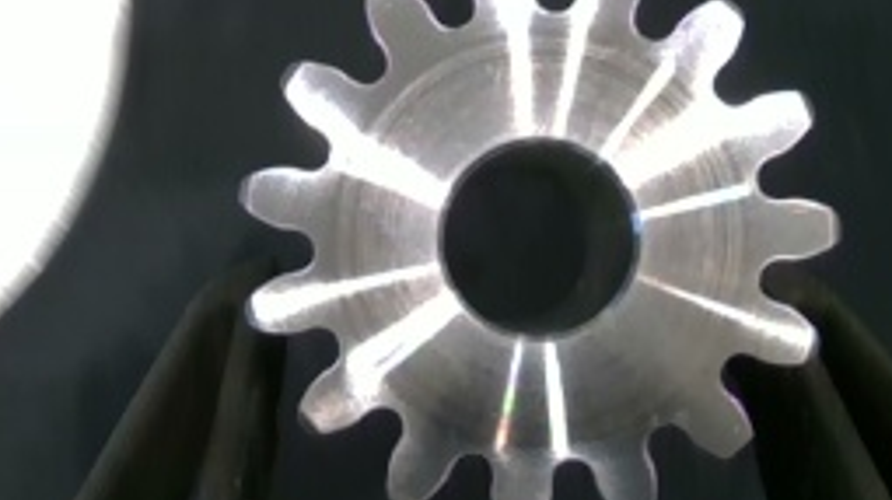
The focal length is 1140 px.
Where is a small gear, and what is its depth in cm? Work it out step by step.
Position in the image: (536, 393)
Opposite edges: (349, 425), (740, 34)
Size in the image = sqrt((740 - 349)^2 + (425 - 34)^2) = 553 px
Physical size ≈ 4.7 cm
Depth = focal length * physical size / size in the image = 1140 * 4.7 / 553 = 9.7 cm
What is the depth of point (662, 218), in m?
0.094
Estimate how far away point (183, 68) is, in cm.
17.1
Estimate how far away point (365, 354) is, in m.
0.097
